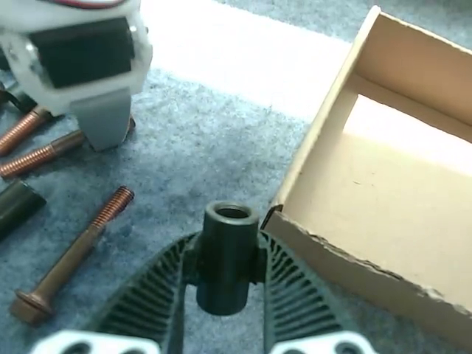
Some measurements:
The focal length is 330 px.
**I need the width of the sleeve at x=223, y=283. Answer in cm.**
~2.0cm

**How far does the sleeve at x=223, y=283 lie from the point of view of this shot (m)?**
~0.107m

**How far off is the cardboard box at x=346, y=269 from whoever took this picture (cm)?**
~14.4cm

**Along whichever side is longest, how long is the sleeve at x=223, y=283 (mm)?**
~37mm

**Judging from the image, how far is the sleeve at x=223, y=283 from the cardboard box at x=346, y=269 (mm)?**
~63mm

